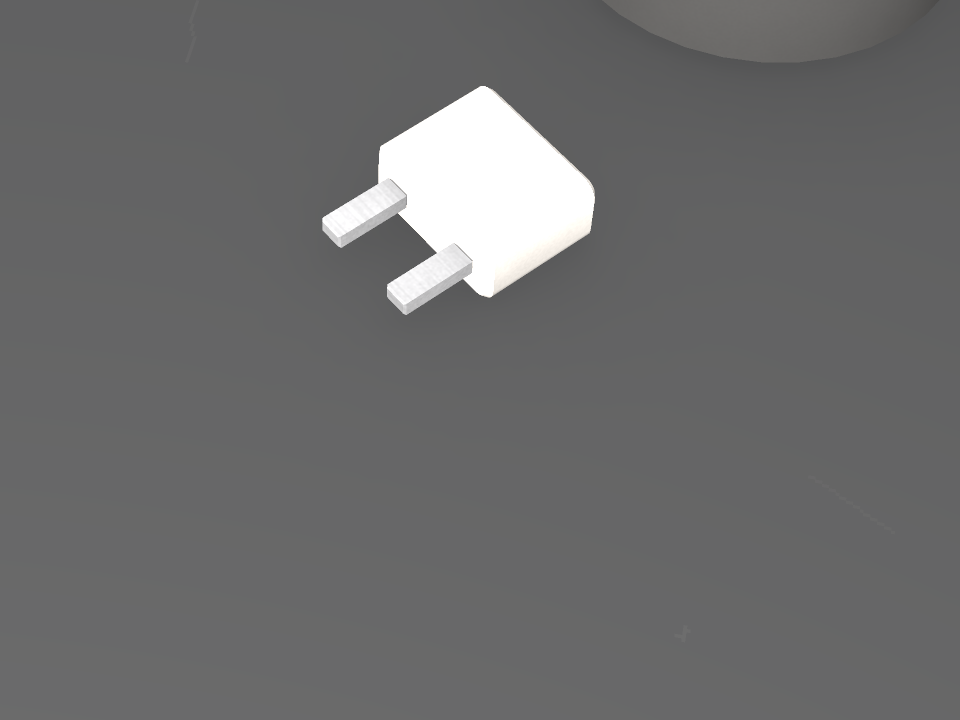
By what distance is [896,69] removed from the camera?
0.520 m

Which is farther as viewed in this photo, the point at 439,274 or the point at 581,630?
the point at 439,274

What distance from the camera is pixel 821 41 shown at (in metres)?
0.510

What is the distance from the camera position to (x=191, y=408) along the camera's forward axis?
0.460 meters

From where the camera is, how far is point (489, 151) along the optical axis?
478 mm

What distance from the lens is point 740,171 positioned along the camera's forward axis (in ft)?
1.644

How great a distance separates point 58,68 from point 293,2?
0.057 meters

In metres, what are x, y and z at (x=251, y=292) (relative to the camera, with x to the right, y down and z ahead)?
(-0.048, -0.014, 0.477)

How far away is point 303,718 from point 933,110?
0.675 feet

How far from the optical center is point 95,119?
501 mm

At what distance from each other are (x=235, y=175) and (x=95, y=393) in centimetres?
6.3

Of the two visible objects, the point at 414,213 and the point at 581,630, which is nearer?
the point at 581,630

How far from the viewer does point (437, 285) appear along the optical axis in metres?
0.467

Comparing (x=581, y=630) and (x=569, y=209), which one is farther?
(x=569, y=209)

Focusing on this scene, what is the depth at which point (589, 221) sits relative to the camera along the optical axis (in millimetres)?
481

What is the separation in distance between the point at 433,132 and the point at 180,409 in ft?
0.264

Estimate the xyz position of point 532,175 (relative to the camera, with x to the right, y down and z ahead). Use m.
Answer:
(0.011, -0.039, 0.475)

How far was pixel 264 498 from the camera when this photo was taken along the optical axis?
0.448 m

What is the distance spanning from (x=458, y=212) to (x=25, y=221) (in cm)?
9.5

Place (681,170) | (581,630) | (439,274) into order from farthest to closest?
(681,170) > (439,274) > (581,630)

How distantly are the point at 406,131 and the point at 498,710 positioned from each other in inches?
5.10

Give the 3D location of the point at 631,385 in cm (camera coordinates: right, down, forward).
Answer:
(3.1, 0.5, 46.7)

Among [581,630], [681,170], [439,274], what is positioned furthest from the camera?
[681,170]
